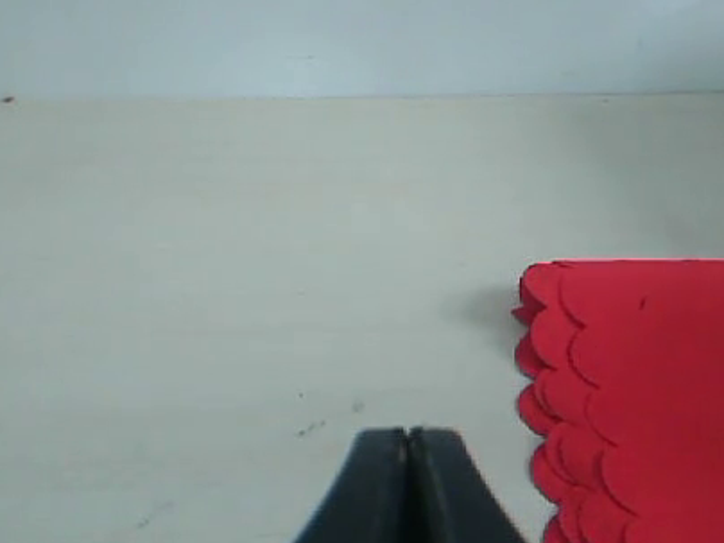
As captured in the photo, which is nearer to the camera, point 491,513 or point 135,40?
point 491,513

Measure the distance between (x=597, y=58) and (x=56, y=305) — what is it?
16.99 inches

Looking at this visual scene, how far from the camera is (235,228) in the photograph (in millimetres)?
533

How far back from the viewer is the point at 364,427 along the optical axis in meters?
0.40

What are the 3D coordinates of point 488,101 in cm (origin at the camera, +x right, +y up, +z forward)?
(9.8, 13.2, 67.6)

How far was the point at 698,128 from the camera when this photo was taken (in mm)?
632

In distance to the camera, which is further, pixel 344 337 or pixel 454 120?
pixel 454 120

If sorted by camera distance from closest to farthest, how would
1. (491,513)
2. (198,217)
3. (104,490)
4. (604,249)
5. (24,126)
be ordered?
(491,513) → (104,490) → (604,249) → (198,217) → (24,126)

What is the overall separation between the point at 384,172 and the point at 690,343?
0.24m

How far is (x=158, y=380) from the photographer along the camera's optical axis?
425 millimetres

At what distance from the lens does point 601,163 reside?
0.59 meters

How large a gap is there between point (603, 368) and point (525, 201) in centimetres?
16.5

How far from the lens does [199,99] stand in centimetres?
68.1

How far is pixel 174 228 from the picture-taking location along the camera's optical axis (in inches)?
21.03

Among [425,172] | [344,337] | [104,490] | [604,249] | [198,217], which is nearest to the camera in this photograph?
[104,490]

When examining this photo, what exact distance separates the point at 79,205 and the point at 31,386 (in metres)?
0.16

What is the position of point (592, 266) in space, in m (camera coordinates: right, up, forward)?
(0.122, 0.003, 0.460)

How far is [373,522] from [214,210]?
18.66 inches

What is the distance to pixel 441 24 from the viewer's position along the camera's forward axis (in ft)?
2.13

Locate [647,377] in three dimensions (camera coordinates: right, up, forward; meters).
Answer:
(0.134, -0.050, 0.410)

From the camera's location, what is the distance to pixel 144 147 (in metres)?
0.62

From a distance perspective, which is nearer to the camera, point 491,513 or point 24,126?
point 491,513

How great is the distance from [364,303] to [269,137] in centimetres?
20.7
